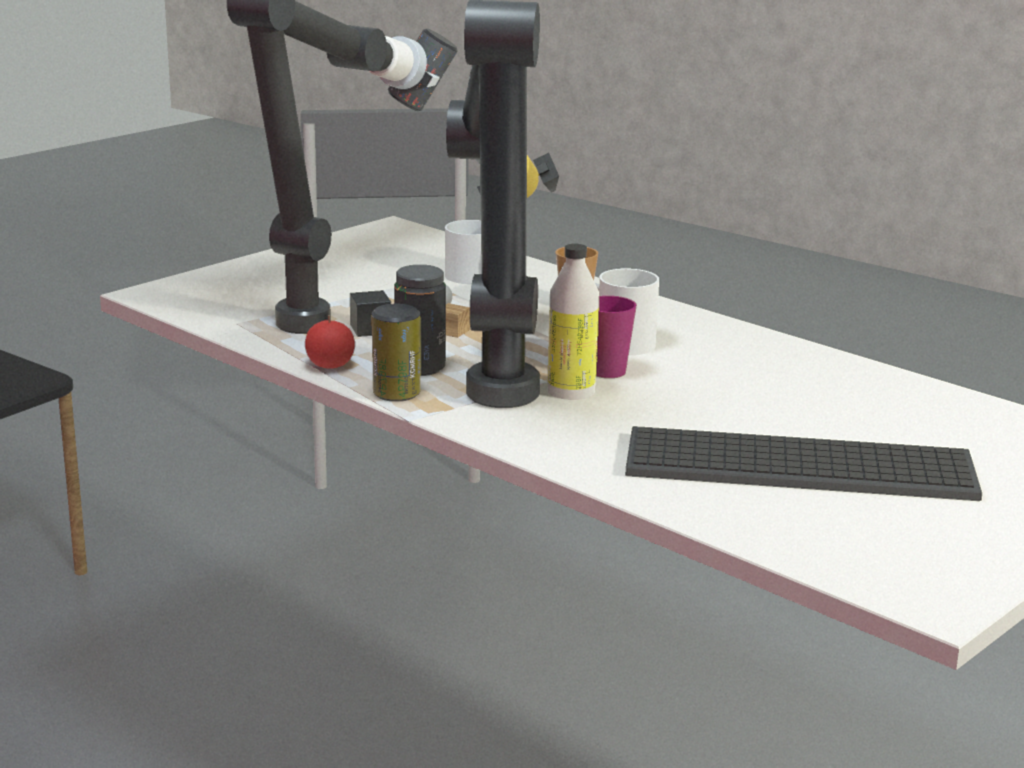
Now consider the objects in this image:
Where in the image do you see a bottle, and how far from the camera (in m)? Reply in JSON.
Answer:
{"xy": [573, 329], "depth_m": 2.255}

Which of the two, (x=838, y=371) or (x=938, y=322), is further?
(x=938, y=322)

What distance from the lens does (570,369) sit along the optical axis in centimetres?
227.7

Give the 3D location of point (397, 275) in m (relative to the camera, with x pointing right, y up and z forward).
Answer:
(-0.160, 0.152, 2.323)

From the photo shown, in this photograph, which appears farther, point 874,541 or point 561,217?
point 561,217

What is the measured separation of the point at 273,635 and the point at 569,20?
3.513 meters

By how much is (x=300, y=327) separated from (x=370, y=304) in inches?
4.45

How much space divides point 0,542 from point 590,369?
2015mm

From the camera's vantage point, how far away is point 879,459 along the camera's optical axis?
6.852 ft

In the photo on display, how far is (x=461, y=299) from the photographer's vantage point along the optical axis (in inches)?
105.10

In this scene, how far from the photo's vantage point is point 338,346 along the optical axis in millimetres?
2348

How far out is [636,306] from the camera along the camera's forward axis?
2344 millimetres

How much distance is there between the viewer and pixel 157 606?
3.542m

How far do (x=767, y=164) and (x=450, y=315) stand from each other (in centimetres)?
367.1

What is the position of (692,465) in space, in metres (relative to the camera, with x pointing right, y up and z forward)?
(0.224, -0.101, 2.062)

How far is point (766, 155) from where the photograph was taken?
234.36 inches

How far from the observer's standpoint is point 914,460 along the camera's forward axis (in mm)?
2088

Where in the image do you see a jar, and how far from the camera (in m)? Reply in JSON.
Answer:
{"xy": [431, 308], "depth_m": 2.322}

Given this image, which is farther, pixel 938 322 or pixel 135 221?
pixel 135 221
